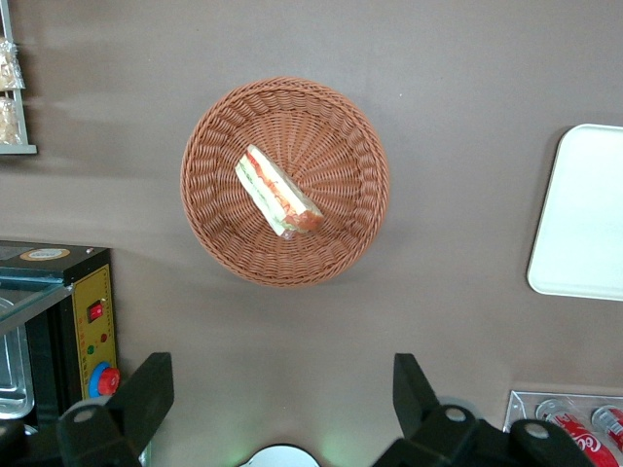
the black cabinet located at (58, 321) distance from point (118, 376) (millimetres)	166
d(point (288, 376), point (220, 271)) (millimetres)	221
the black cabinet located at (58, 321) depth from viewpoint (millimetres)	497
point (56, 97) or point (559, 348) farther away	point (559, 348)
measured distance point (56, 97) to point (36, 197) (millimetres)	160
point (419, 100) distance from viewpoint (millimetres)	546
